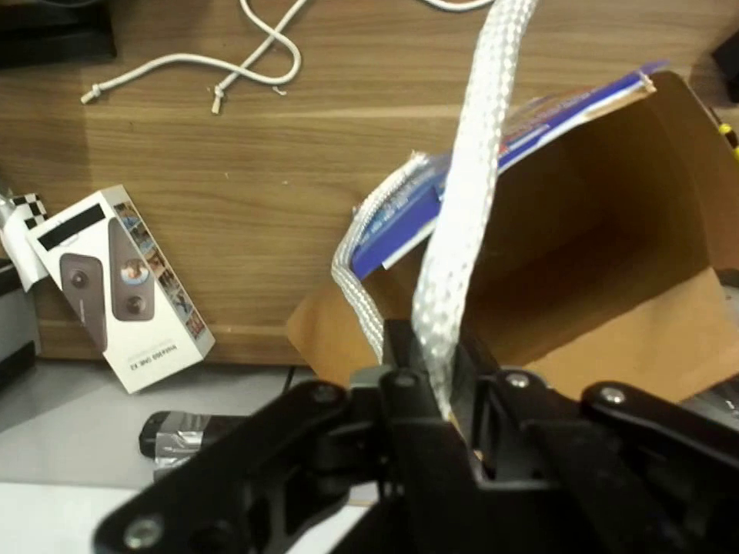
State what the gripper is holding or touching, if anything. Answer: The gripper is holding a thick white braided rope.
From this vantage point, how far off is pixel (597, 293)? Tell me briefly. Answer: 52.7 cm.
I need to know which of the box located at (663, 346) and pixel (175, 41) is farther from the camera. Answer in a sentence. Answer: My answer is pixel (175, 41).
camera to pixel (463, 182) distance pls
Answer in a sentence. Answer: Its depth is about 16.0 cm.
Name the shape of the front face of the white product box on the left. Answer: Rectangular
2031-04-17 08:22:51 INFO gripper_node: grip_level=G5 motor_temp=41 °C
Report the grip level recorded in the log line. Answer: The grip level recorded is G5.
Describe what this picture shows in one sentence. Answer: A black gripper holds a white braided rope above a wood-grain surface with an open cardboard box, a white product box and some thin white cords.
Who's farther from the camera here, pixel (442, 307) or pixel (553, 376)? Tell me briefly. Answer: pixel (553, 376)
